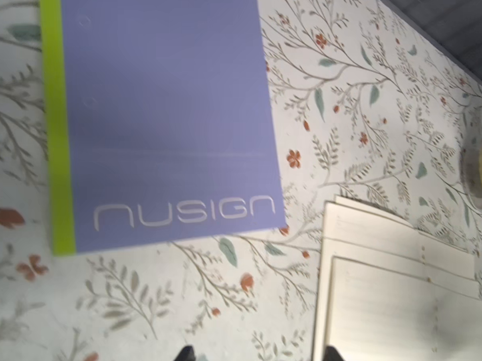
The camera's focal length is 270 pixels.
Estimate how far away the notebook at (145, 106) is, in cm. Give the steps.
Real span ≈ 15.6 cm
Endpoints: (46, 112), (269, 99)
Apparent span = √((269 - 46)² + (112 - 99)²) = 223 px
Distance from the camera = focal length × real span / apparent span = 270 × 15.6 / 223 = 18.9 cm
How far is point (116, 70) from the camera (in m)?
0.17
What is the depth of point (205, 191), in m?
0.19
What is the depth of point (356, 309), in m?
0.25
